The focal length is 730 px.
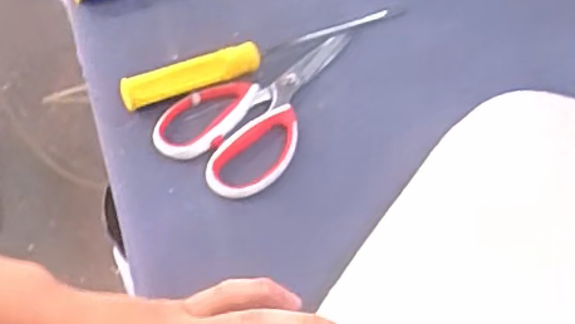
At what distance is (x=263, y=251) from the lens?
537mm

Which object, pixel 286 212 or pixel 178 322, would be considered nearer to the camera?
pixel 178 322

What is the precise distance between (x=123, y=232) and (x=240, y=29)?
0.672ft

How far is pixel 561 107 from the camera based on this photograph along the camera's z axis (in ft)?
1.71

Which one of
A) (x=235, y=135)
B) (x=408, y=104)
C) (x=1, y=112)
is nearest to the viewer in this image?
(x=235, y=135)

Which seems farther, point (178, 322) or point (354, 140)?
point (354, 140)

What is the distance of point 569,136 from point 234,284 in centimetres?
24.1

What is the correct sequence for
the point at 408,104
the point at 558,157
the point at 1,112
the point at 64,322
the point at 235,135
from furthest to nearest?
the point at 1,112 → the point at 408,104 → the point at 235,135 → the point at 558,157 → the point at 64,322

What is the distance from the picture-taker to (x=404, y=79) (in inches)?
24.79

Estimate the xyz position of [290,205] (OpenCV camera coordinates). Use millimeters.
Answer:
(2, 32, 547)

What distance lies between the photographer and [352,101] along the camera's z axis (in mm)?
611

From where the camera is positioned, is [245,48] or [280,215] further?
[245,48]

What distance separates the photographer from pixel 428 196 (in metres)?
0.49

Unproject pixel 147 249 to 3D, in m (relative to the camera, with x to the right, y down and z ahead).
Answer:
(-0.105, 0.066, 0.542)

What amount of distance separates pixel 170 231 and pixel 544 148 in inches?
10.19

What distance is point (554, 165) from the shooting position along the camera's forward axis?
19.55 inches

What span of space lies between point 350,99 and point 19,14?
1.32m

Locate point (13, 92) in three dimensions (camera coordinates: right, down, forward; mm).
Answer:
(-649, -169, 1677)

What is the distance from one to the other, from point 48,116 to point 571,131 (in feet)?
4.40

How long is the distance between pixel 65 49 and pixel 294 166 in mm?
1277

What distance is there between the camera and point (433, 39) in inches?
25.82

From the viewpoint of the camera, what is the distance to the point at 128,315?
0.41 meters

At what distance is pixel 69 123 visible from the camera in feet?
5.33
